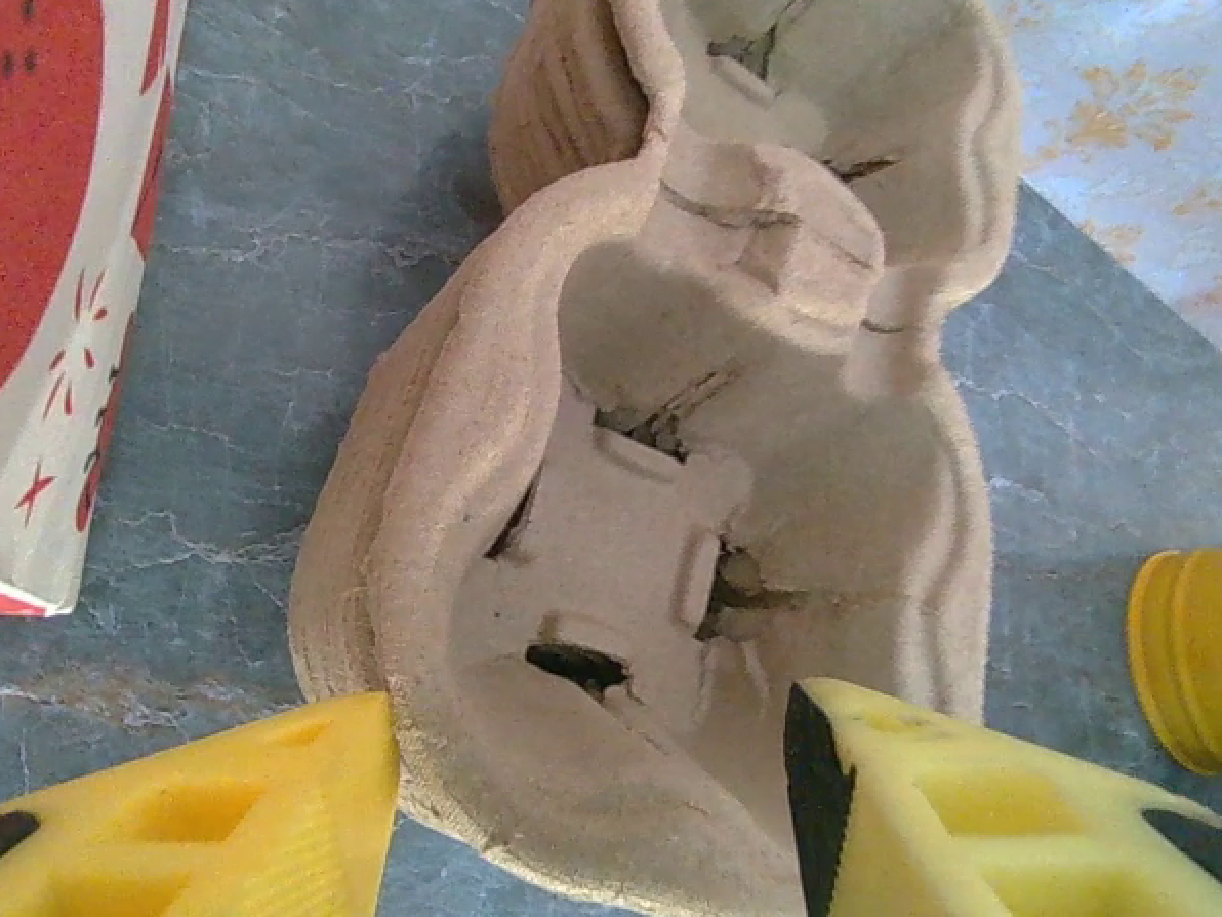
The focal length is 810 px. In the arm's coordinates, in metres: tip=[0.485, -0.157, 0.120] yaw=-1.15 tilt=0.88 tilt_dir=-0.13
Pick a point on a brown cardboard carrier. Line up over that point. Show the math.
Brown cardboard carrier: pixel (659, 476)
Where the gripper would land: (543, 717)
Error right in the picture ≈ 0.044 m
Error up in the picture ≈ 0.043 m
Picture right, in the arm's axes = (cos(yaw), sin(yaw)) = (cos(-1.15), sin(-1.15)) = (0.408, -0.913)
Picture up, in the arm's axes = (-sin(yaw), cos(yaw)) = (0.913, 0.408)
Move = error right · picture right + error up · picture up = 0.044 · (0.408, -0.913) + 0.043 · (0.913, 0.408) = (0.057, -0.023) m
New position = tip + move = (0.485, -0.157) + (0.057, -0.023) = (0.542, -0.180) m
Distance to move = √(0.057² + (-0.023)²) = 0.061 m
Lined up before moving (within 0.02 m)? 0.061 ≥ 0.02, so no
